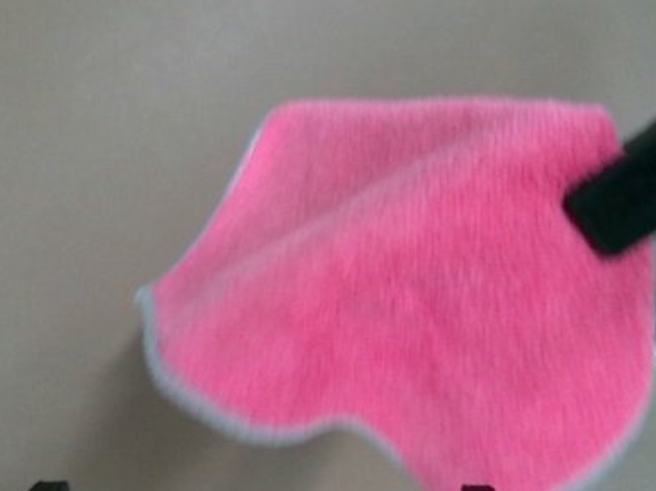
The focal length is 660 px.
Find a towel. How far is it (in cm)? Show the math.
Position in the image: (390, 281)
Opposite edges: (389, 450), (408, 100)
Apparent span = sqrt((408 - 389)**2 + (450 - 100)**2) = 351 px
True span ~ 14.6 cm
Distance = focal length * true span / apparent span = 660 * 14.6 / 351 = 27.5 cm
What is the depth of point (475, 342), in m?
0.251
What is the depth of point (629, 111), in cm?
100.9
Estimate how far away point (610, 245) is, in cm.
22.2
